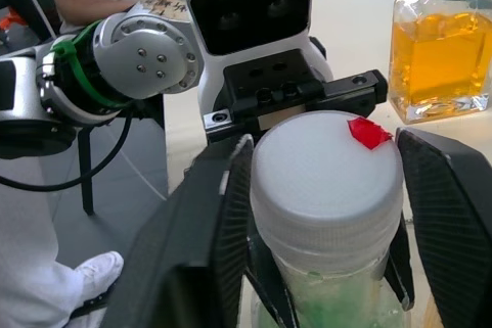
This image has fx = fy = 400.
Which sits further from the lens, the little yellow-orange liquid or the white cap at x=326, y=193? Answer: little yellow-orange liquid
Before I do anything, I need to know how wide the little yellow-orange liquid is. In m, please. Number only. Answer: 0.09
